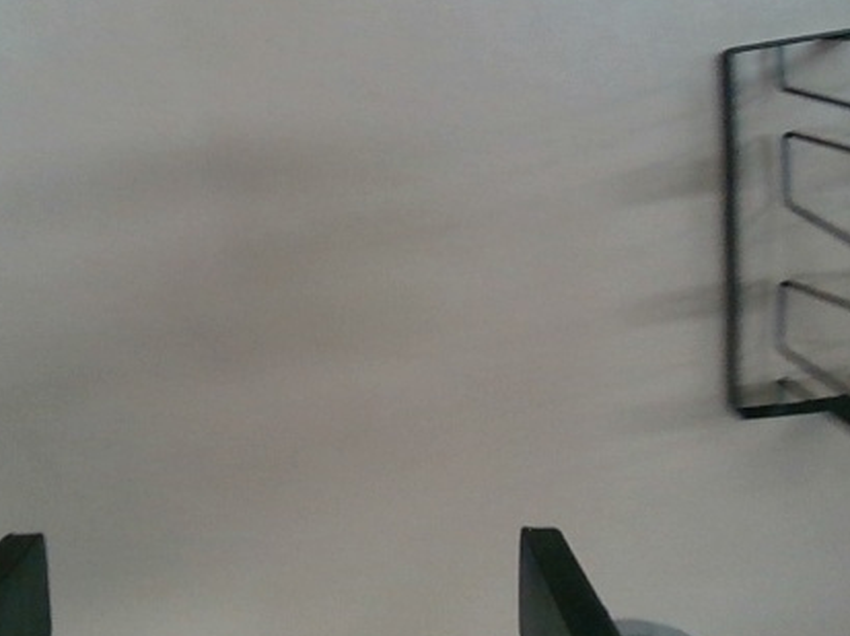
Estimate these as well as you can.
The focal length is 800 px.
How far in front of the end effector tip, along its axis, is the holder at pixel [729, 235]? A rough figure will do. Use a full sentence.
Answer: Projected onto the approach axis, the distance from the fingertips to the holder at pixel [729, 235] comes to 12 inches.
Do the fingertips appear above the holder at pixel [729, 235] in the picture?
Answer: No.
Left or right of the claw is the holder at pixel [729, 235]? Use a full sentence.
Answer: To line up with the holder at pixel [729, 235], the gripper must shift right.
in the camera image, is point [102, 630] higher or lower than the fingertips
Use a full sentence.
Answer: In the camera image, point [102, 630] appears lower than the fingertips.
